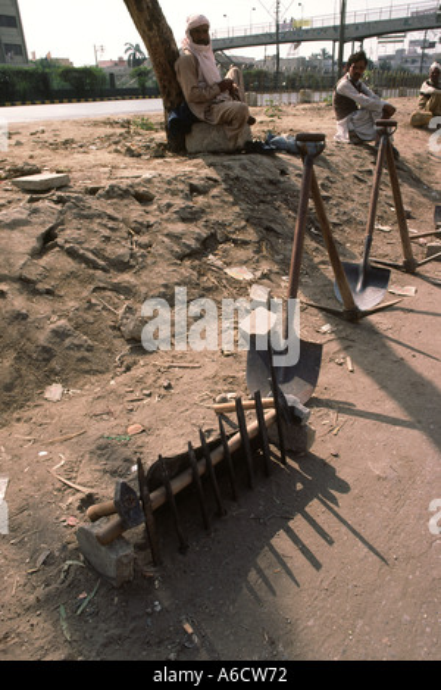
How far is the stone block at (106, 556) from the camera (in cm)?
182.2
